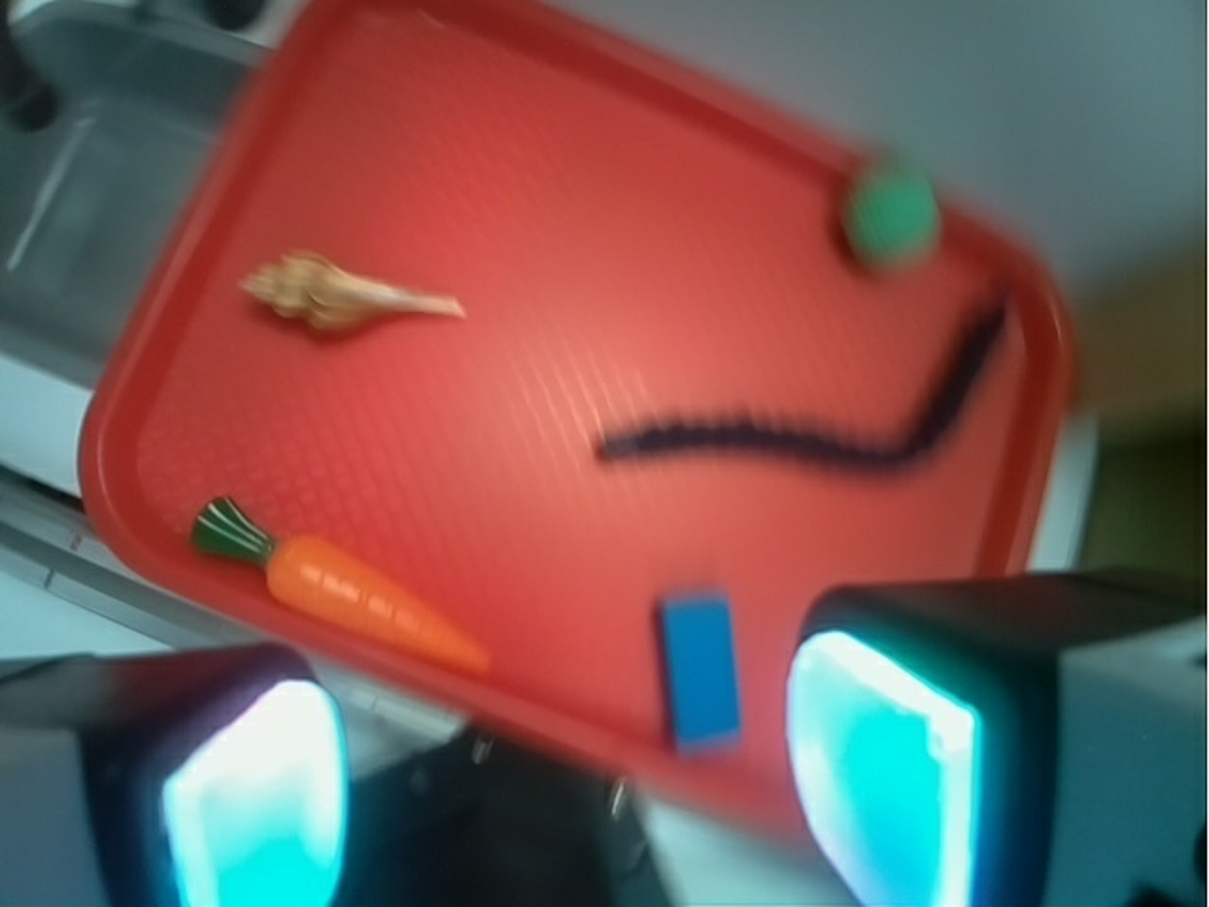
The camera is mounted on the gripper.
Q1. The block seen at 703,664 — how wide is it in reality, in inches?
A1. 1.2 inches

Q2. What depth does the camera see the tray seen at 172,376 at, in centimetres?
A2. 25.6 centimetres

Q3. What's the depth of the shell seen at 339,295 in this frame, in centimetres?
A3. 24.3 centimetres

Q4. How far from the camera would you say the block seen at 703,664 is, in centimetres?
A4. 26.4 centimetres

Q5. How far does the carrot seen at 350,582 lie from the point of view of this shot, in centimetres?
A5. 24.2 centimetres

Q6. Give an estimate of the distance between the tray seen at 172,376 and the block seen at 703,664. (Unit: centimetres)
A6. 25.6 centimetres

